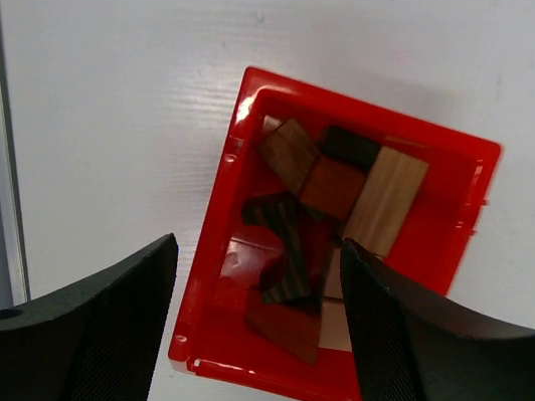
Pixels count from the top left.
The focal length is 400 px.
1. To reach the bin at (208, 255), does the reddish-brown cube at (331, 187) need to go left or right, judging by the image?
Left.
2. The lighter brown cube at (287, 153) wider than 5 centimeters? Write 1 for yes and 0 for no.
0
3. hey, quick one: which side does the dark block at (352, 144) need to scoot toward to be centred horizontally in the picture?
Left.
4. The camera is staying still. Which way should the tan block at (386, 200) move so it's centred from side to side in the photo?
Left.
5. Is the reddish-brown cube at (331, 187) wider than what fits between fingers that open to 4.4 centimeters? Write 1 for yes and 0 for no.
0
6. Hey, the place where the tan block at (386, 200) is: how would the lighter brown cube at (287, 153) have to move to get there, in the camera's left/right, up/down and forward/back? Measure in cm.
Right: 5.6 centimeters, down: 2.8 centimeters, back: 1.0 centimeters.
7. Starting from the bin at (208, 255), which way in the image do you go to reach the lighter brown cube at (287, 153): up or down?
Up.
